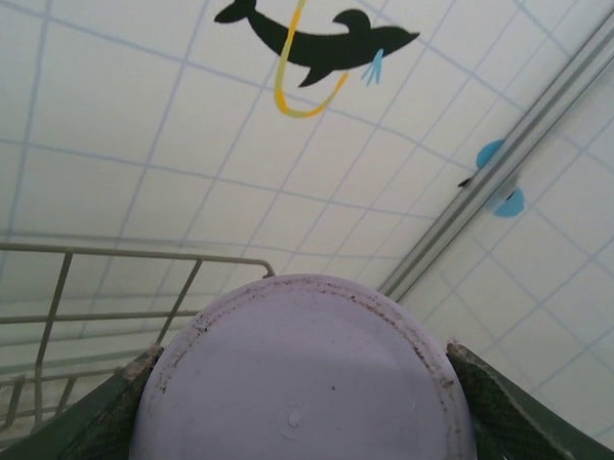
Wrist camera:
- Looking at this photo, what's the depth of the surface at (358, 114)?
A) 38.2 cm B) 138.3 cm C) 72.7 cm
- A
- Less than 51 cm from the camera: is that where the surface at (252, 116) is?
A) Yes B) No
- A
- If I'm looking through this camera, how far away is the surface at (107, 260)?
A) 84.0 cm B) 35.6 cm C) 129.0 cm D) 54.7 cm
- B
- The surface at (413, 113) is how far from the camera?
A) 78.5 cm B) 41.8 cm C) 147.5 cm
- B
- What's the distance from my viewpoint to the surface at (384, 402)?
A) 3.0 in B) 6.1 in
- A
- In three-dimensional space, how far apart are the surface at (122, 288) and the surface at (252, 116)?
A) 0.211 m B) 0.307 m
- A
